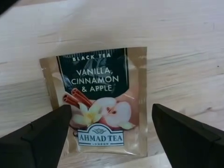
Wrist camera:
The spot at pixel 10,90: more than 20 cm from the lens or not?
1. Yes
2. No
2. No
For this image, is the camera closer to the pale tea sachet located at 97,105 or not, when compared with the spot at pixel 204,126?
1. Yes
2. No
2. No
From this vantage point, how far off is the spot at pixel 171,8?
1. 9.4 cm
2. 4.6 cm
1. 9.4 cm
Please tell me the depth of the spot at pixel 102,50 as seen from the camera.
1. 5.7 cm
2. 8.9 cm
2. 8.9 cm
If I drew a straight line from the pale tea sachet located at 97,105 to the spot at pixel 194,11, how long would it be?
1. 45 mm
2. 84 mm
2. 84 mm
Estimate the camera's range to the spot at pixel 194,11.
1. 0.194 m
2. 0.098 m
2. 0.098 m
